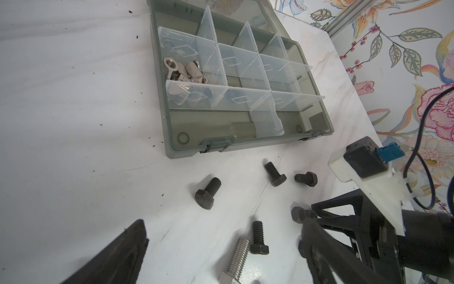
(1) Suppose the gripper doesn't move. Would the silver screw at 237,263 need to move left to come in line with it?
Solution: Yep
(2) Would a 65 mm advance along the gripper axis move the fingertips beyond the level of the black screw at 278,179?
Solution: Nope
(3) Which direction in the image, down or up, should the black screw at 278,179 be moved toward the silver screw at 237,263?
Solution: Down
